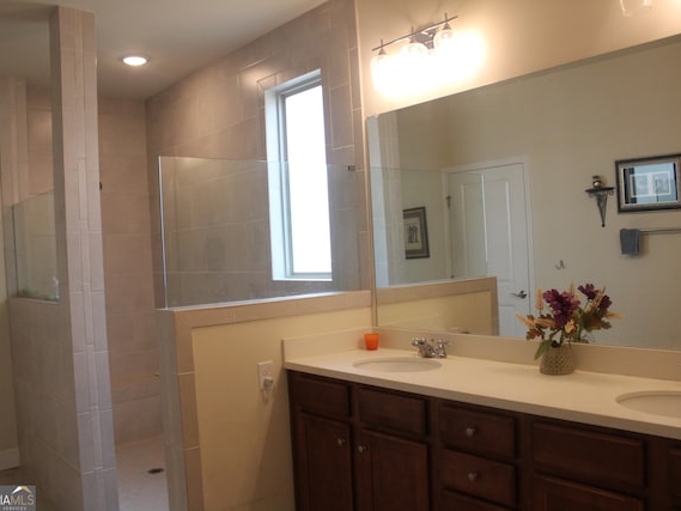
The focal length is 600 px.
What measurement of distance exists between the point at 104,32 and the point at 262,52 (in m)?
0.90

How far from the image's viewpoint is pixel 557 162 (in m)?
2.25

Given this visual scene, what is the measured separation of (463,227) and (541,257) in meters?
0.40

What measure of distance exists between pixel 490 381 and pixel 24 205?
10.6ft

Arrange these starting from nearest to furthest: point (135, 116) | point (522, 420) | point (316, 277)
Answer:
1. point (522, 420)
2. point (316, 277)
3. point (135, 116)

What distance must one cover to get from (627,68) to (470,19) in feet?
2.47

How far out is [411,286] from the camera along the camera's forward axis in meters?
2.88

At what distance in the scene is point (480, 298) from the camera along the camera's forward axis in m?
2.54

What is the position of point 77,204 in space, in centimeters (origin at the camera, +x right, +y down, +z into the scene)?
(-130, -25, 298)

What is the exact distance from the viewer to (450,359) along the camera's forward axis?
2.59 m

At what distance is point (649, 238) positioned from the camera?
2001 millimetres

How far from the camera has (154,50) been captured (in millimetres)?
3800

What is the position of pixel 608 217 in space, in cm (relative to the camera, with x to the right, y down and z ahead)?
(94, -13, 210)

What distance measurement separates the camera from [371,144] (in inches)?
117

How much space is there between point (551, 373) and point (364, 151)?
1.42 metres

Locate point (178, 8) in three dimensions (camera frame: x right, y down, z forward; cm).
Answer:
(-84, -129, 315)

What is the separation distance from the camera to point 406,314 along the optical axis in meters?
2.88

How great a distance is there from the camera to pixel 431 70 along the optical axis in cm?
273

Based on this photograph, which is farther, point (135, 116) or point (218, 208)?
point (135, 116)

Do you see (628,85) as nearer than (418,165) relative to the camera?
Yes

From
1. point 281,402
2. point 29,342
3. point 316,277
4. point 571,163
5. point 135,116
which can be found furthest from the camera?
point 135,116

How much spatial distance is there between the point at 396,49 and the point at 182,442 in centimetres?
198

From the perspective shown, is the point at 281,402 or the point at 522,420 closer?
the point at 522,420
